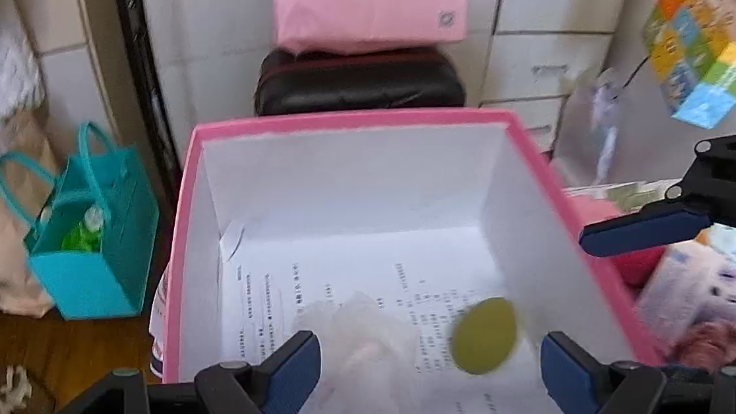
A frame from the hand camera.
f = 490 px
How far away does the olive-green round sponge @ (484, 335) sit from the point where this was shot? 11.4in
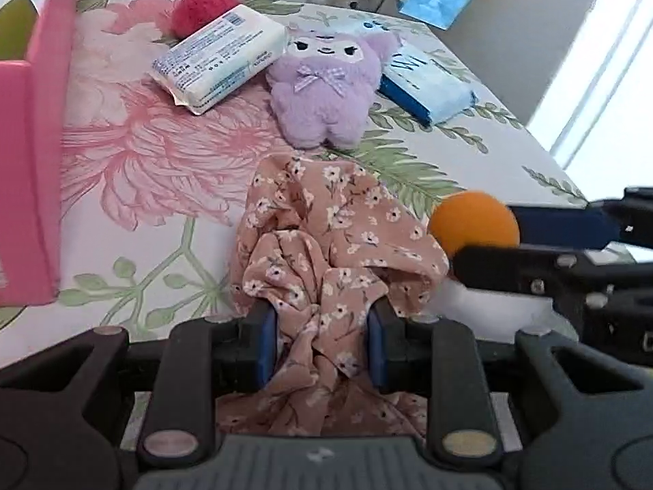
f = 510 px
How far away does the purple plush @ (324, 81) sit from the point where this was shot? 11.8in
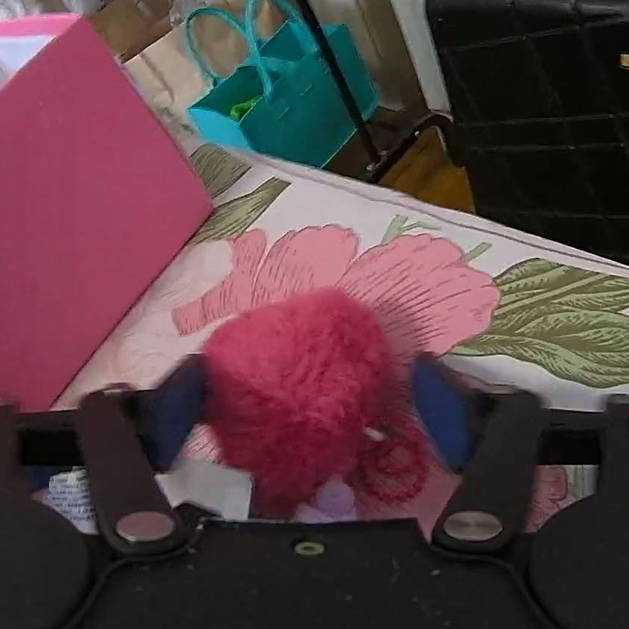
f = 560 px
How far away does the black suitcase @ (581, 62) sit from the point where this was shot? 20.4in
